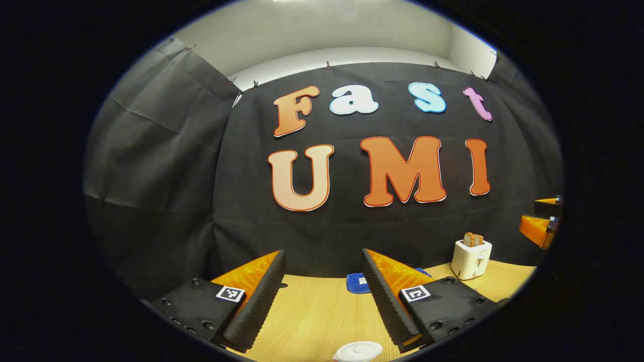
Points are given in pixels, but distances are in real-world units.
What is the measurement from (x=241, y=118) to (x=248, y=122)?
8.4cm

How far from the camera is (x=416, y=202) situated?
53.7 centimetres

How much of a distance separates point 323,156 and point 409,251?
0.579 metres

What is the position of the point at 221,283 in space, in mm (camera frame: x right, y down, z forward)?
(-68, 77, 72)

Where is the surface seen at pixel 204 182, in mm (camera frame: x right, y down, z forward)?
(-571, -4, 626)

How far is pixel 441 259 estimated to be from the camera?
0.487 m

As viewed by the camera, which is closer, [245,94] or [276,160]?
[276,160]

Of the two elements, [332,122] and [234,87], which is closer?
[332,122]

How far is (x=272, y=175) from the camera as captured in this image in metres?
0.713

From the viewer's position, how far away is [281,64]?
953 mm

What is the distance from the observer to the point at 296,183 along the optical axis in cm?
68.1

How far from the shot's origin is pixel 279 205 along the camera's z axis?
0.685m

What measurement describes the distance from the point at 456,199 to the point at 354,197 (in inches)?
17.33

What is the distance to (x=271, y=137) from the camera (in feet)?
2.485

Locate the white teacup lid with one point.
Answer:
[358,351]

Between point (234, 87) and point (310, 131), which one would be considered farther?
point (234, 87)

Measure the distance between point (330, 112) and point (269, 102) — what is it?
0.405 m

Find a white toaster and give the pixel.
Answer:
(471, 259)

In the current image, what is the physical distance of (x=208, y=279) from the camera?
50.0 centimetres

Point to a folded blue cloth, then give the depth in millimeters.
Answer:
(357, 282), 532 millimeters
